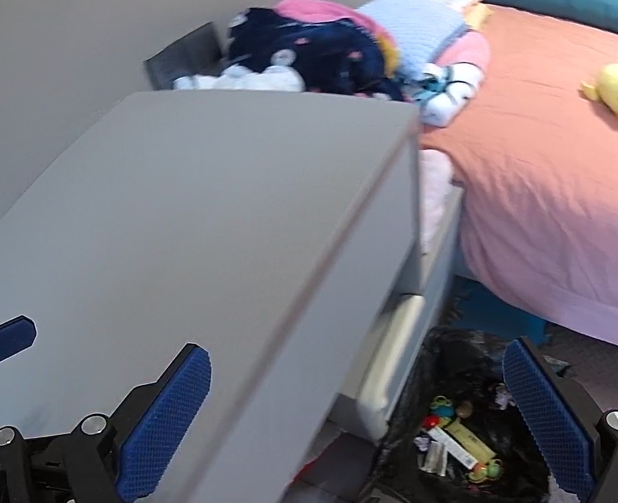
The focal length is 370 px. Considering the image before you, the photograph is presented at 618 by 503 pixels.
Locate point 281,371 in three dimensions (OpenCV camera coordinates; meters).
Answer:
(-0.018, 0.074, 0.219)

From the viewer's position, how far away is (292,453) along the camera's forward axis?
274mm

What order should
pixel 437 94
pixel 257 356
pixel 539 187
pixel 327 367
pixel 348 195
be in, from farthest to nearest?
pixel 437 94, pixel 539 187, pixel 327 367, pixel 348 195, pixel 257 356

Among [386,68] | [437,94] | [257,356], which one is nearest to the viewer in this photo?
[257,356]

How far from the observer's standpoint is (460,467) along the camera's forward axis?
0.67m

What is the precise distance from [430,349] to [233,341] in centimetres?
58.7

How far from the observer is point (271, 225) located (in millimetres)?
255

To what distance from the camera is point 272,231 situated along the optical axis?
25.1 centimetres

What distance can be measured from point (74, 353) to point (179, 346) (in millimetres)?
97

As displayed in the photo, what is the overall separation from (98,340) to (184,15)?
1.971ft

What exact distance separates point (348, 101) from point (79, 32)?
44.7 cm

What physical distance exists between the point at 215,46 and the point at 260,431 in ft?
2.27

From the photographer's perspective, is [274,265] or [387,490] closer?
[274,265]

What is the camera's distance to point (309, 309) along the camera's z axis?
0.23 metres

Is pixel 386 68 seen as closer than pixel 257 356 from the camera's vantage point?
No

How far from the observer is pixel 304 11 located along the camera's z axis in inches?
22.93

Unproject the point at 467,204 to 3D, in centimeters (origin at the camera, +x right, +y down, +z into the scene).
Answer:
(31.5, -9.4, 68.7)

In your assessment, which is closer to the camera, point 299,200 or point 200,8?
point 299,200

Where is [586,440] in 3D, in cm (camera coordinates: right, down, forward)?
(5.7, 4.1, 5.4)

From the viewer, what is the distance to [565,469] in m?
0.06

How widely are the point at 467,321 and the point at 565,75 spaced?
2.571 feet

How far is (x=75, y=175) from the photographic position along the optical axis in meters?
0.40

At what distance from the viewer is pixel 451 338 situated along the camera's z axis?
0.69m
